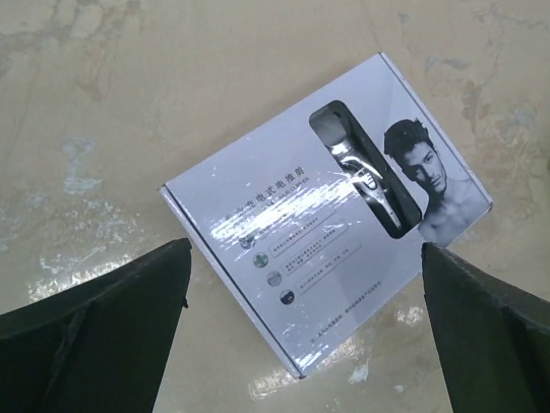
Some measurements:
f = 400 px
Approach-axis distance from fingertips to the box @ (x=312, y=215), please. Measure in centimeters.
14.6

